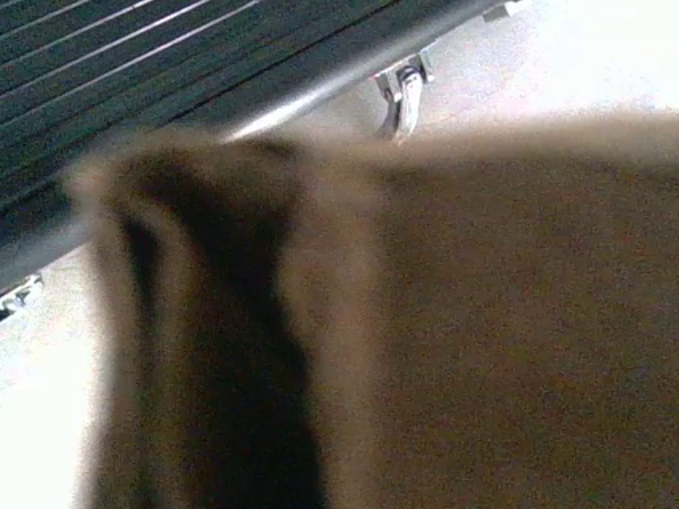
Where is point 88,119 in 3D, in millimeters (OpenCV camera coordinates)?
(-55, -30, 143)

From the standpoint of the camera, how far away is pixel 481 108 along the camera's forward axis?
0.27m

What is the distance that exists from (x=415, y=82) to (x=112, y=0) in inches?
4.20

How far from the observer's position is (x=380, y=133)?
0.793 feet

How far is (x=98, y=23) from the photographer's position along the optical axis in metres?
0.14

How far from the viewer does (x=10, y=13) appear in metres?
0.13

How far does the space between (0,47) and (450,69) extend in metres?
0.17

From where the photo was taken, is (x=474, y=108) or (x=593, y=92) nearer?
(x=474, y=108)

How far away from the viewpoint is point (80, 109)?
14.2 cm

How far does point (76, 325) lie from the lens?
206 millimetres

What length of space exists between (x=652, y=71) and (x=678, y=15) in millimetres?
33

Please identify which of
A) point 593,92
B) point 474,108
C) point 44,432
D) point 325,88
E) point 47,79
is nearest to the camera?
point 47,79

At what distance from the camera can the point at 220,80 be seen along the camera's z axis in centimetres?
15.4

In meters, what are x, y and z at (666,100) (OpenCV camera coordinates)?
(0.167, -0.079, 0.316)

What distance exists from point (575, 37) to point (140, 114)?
0.22 metres

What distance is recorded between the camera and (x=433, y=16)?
181 millimetres

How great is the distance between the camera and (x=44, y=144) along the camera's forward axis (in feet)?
0.46

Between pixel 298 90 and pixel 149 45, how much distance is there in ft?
0.12

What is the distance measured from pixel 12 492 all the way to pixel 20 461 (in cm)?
1.0

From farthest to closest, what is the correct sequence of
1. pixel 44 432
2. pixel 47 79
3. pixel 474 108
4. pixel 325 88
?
pixel 474 108
pixel 44 432
pixel 325 88
pixel 47 79

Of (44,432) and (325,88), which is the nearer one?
(325,88)

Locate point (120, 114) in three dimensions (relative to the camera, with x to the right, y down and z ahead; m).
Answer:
(-0.049, -0.031, 0.145)

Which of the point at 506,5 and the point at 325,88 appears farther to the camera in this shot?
the point at 506,5
